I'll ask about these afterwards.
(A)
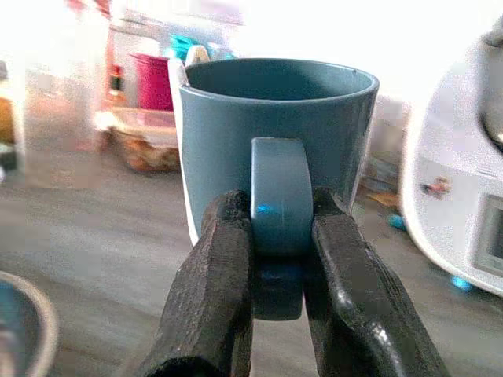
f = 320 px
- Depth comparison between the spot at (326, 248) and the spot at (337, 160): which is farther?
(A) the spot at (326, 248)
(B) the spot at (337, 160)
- (B)
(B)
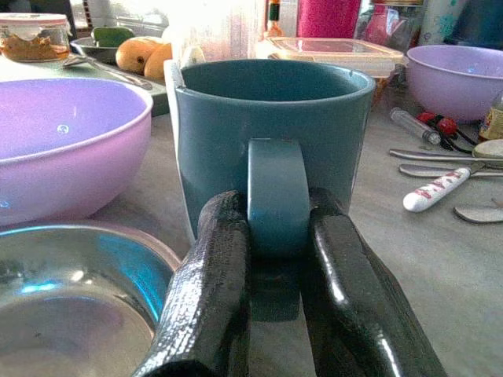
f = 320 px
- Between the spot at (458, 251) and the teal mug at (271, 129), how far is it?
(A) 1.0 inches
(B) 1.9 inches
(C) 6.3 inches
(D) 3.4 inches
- (C)
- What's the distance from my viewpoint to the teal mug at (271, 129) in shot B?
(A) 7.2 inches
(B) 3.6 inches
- (B)
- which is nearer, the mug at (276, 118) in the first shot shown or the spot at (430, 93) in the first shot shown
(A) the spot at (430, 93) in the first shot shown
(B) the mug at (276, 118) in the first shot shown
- (B)
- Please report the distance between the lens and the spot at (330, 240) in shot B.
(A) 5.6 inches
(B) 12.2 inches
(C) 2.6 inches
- (C)
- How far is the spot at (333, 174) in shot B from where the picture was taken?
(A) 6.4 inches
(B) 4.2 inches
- (B)
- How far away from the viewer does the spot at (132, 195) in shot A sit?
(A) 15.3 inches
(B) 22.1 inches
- (A)
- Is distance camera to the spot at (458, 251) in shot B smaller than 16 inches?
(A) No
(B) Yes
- (B)
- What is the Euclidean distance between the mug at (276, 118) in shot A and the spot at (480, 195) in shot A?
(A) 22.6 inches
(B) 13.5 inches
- (B)
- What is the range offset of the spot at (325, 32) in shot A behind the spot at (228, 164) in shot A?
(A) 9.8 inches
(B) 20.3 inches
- (B)
